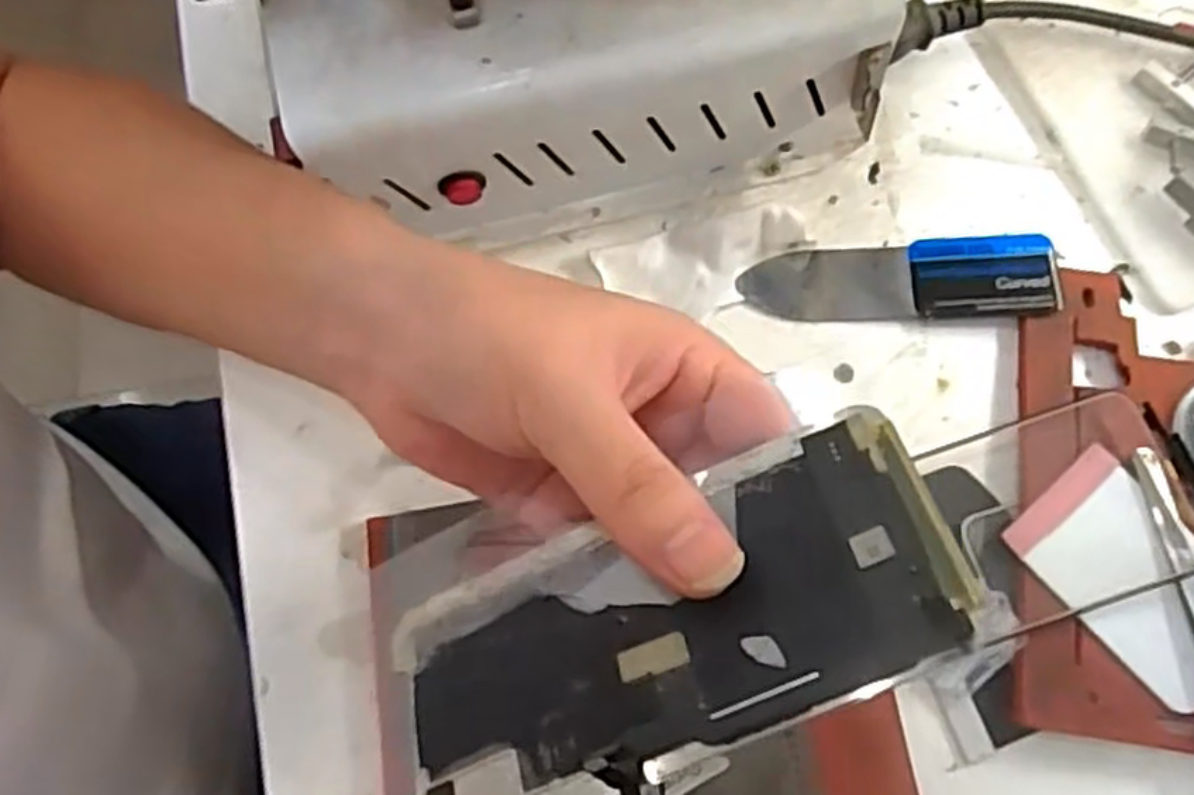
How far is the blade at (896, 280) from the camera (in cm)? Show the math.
Edge pixels: (735, 288), (1057, 271)
Actual size ≈ 12.6 cm
Apparent size = √((1057 - 735)² + (288 - 271)²) = 322 px
Focal length ≈ 960 px
Distance from the camera = focal length × actual size / apparent size = 960 × 12.6 / 322 = 37.6 cm
